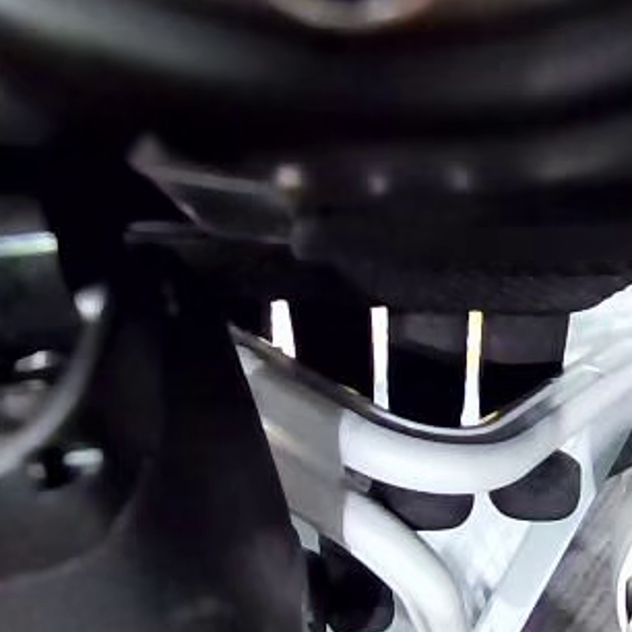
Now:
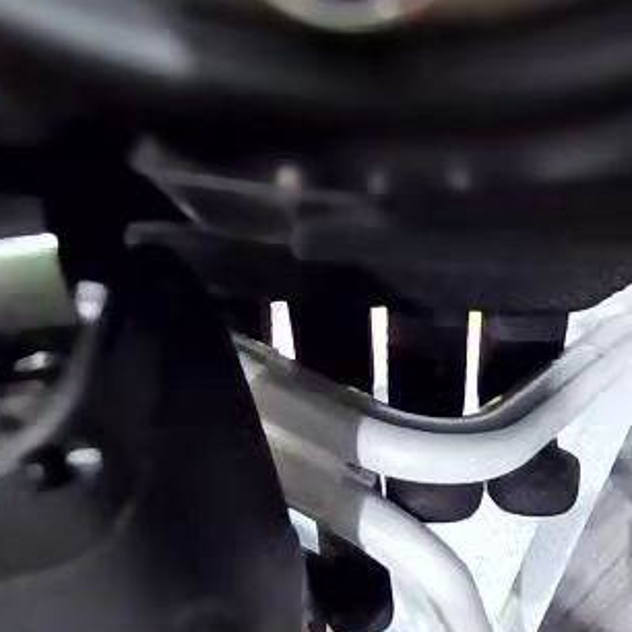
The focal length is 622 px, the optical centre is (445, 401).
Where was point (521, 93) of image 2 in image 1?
on the gripper
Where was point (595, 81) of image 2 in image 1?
on the gripper
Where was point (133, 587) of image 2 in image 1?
on the gripper
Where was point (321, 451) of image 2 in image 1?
moved
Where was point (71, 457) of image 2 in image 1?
on the gripper
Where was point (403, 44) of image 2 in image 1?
on the gripper
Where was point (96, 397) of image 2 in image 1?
on the gripper
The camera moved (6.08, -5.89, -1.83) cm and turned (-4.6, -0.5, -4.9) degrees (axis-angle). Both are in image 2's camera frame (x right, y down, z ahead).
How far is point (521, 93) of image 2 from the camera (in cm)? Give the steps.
Same point in image 1: it moves with the camera, so can't triangulate
Estimated depth ~ 4.6 cm
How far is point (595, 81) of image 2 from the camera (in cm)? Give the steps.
Same point in image 1: it moves with the camera, so can't triangulate
Estimated depth ~ 4.6 cm
